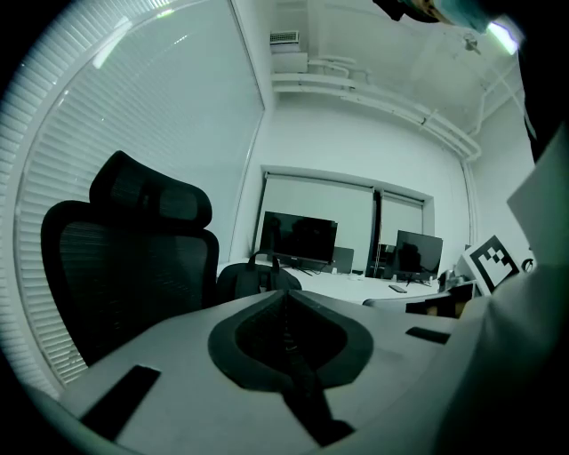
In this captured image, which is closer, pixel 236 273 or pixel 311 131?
pixel 236 273

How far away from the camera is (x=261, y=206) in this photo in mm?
1583

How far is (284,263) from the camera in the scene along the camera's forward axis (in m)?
1.260

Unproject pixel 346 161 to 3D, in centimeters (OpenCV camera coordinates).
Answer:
(71.2, -77.2, 140.3)

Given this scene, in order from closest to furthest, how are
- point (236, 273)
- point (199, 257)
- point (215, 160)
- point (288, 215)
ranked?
1. point (236, 273)
2. point (199, 257)
3. point (215, 160)
4. point (288, 215)

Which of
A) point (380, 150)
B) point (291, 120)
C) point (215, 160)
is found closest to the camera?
point (215, 160)

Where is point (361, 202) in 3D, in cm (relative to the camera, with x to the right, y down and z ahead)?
(91.3, -30.2, 147.7)

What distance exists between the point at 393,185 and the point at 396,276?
105.9cm

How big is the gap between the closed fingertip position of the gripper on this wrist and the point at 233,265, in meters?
0.392

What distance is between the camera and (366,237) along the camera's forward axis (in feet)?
4.668

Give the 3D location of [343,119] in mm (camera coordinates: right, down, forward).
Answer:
(810, -1502, 1490)

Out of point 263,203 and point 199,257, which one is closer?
point 199,257

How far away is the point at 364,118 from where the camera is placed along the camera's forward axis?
1.474 m

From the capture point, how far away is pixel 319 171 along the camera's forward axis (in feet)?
4.752

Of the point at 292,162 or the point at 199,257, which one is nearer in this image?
the point at 199,257

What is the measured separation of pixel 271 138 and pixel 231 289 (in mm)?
1759

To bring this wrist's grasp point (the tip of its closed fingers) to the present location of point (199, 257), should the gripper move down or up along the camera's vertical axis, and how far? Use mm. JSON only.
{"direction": "down", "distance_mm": 61}

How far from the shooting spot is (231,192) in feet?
3.337

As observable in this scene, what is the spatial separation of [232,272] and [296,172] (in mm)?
1415

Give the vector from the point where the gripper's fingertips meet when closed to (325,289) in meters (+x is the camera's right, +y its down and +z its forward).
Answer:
(0.247, 0.338, 0.675)

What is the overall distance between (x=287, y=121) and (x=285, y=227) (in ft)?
4.898

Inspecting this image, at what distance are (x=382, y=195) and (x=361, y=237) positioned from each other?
2.129ft

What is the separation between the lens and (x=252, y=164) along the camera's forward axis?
128.2cm

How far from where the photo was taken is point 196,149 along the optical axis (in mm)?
577

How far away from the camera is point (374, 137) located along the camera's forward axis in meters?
1.420

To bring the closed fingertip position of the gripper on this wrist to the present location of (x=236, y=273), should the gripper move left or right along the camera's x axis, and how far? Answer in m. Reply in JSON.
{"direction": "left", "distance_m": 0.164}

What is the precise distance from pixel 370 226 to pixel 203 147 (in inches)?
67.98
